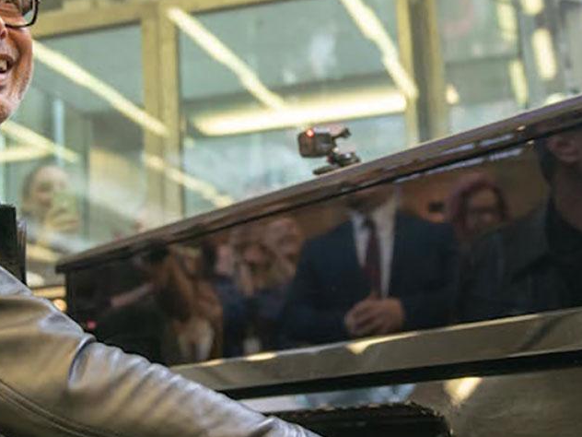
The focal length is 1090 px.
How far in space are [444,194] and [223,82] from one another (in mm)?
2750

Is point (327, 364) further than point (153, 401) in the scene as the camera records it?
Yes

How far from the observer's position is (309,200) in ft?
8.12

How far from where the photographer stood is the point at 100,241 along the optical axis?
4.78 m

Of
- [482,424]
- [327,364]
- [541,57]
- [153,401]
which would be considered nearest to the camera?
[153,401]

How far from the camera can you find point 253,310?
2618mm

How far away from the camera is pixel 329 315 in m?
2.49

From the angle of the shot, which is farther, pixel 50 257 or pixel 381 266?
pixel 50 257

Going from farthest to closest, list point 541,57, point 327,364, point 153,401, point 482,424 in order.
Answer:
point 541,57 > point 327,364 > point 482,424 > point 153,401

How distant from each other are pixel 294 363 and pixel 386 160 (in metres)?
0.50

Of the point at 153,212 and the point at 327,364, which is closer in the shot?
the point at 327,364

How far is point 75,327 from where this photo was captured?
1.26 metres

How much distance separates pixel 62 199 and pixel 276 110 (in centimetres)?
104

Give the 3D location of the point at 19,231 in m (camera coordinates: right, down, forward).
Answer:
(-0.43, 0.02, 1.71)

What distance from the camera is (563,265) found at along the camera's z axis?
6.65 feet

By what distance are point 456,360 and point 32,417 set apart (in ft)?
3.49

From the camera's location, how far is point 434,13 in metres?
4.50

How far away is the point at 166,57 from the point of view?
4.86 m

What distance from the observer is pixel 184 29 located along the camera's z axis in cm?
483

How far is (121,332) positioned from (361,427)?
1.04 metres

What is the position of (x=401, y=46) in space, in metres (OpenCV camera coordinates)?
(0.46, -0.72, 4.57)

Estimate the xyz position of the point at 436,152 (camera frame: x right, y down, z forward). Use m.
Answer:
(0.29, -0.13, 2.20)

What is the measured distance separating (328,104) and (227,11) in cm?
60
